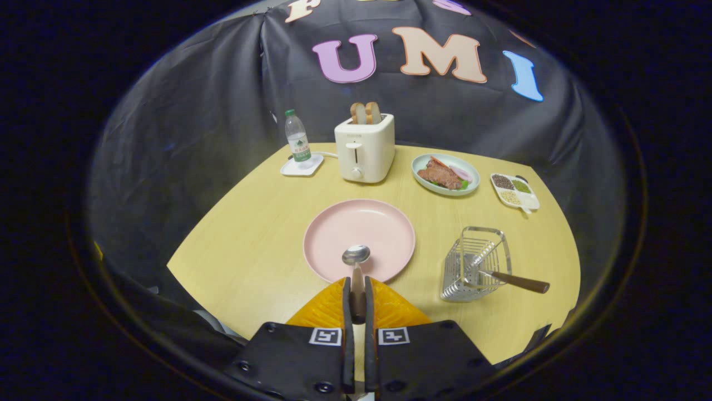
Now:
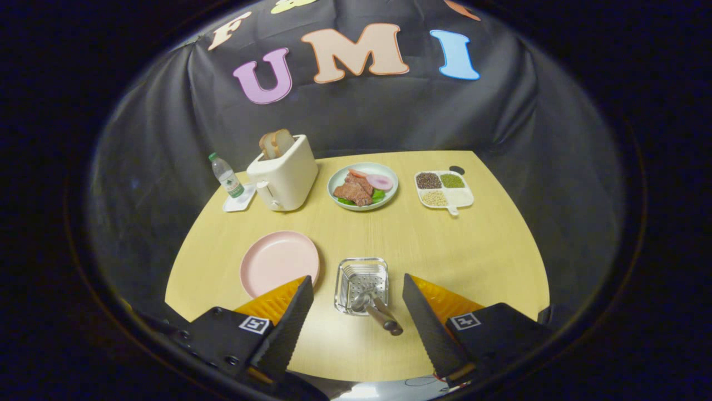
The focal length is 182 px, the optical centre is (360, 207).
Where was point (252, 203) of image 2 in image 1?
[318, 170]
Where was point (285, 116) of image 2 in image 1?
[360, 98]
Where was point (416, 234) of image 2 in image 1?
[498, 225]
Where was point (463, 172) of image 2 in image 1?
[527, 182]
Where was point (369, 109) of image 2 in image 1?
[449, 107]
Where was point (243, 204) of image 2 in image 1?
[307, 170]
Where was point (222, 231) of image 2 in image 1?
[274, 194]
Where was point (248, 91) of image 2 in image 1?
[326, 67]
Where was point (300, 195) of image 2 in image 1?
[383, 169]
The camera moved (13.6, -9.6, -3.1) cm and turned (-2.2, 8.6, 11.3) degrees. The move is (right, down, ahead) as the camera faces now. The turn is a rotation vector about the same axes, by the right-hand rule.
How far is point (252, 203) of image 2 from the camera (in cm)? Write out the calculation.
Same point in image 1: (318, 170)
Lens distortion: too large to triangulate
Depth ~ 55.8 cm
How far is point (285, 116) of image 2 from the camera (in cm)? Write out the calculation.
Same point in image 1: (360, 98)
Lens distortion: too large to triangulate
Depth ~ 63.4 cm
